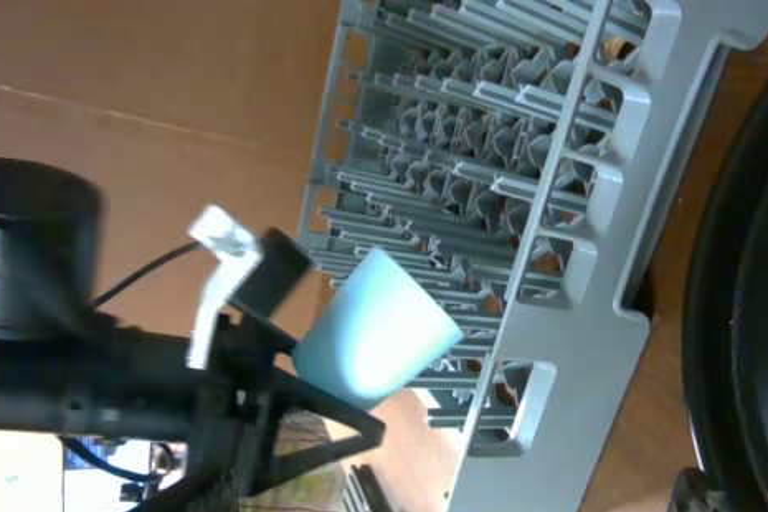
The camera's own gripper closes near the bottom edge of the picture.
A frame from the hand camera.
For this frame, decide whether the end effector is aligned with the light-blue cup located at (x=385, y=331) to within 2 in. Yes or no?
No
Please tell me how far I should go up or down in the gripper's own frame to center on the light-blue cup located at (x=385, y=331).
Down: 2.7 in
